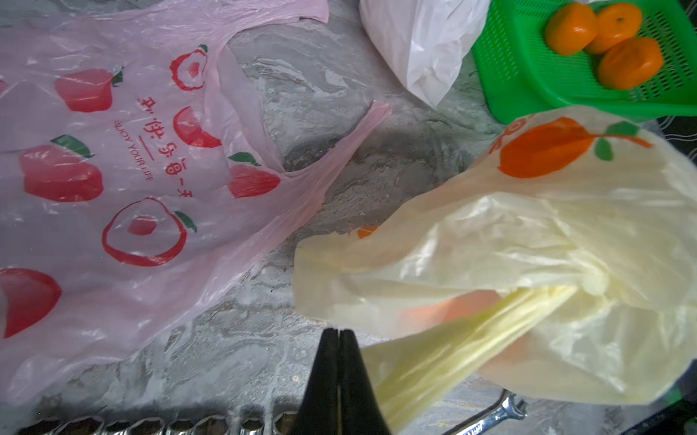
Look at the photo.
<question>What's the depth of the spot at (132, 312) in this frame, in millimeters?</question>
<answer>In this image, the depth of the spot at (132, 312) is roughly 215 millimeters.</answer>
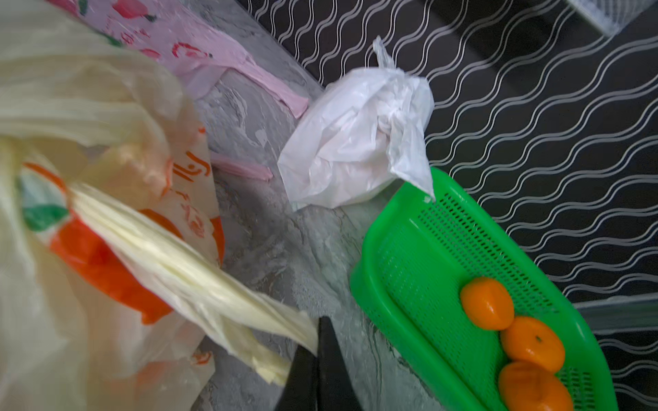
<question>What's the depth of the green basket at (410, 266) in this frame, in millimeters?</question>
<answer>In this image, the depth of the green basket at (410, 266) is roughly 397 millimeters.</answer>
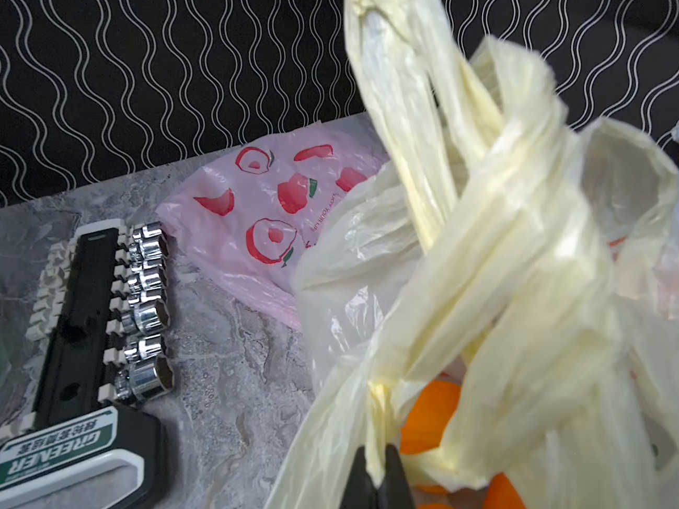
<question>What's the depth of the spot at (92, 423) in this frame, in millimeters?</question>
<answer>In this image, the depth of the spot at (92, 423) is roughly 278 millimeters.</answer>
